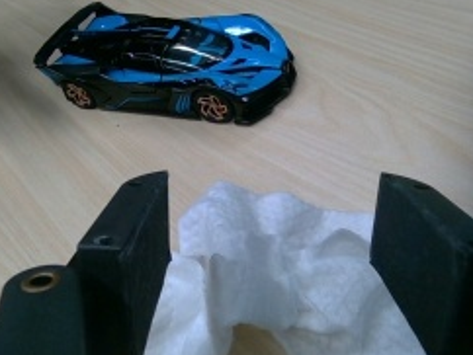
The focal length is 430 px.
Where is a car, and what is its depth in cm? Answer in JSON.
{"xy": [194, 69], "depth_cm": 22.2}
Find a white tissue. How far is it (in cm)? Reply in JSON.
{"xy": [272, 272], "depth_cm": 13.4}
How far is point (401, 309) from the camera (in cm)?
8.8
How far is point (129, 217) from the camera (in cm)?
7.9
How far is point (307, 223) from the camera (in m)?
0.161
